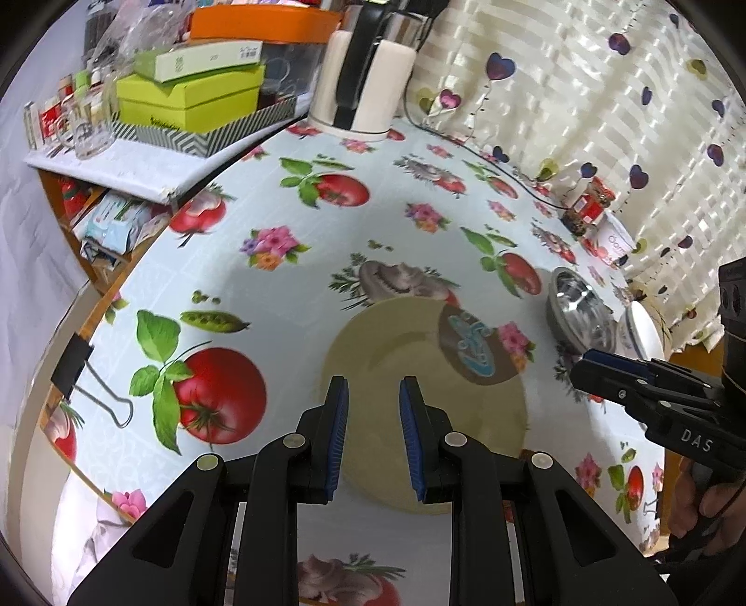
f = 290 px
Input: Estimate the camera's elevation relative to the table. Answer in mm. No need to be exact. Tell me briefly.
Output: The camera is 186 mm above the table.
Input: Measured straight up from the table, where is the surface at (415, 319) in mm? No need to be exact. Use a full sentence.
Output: Relative to the table, the height of the surface at (415, 319) is 29 mm.
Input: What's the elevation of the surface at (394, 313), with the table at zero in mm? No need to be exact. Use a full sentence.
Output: Relative to the table, the height of the surface at (394, 313) is 30 mm.
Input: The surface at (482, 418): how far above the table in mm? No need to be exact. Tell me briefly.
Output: The surface at (482, 418) is 23 mm above the table.
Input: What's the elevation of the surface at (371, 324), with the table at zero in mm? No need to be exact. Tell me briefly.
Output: The surface at (371, 324) is 30 mm above the table.
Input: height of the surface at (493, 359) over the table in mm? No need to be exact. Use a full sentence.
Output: Measured up from the table, the surface at (493, 359) is at 31 mm.
